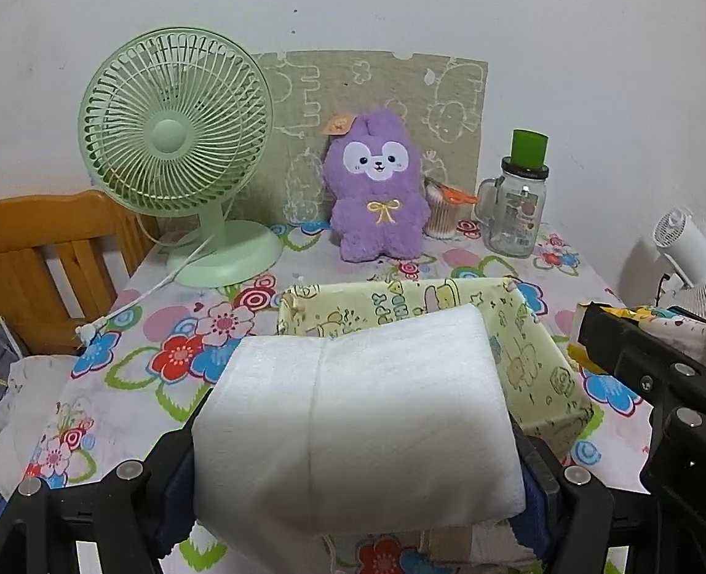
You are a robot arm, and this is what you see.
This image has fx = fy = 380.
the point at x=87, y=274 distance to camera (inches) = 24.0
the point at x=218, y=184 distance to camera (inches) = 15.2
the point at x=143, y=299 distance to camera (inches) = 17.8
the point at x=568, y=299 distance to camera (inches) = 17.8
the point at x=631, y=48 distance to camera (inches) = 18.5
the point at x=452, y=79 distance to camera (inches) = 20.5
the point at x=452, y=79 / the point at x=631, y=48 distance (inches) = 15.9
